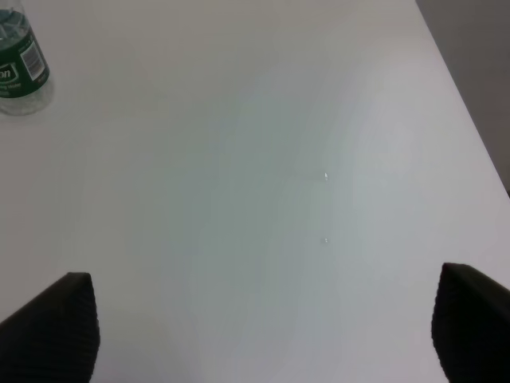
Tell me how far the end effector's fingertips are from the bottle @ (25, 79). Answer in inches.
The bottle @ (25, 79) lies roughly 15.7 in from the fingertips.
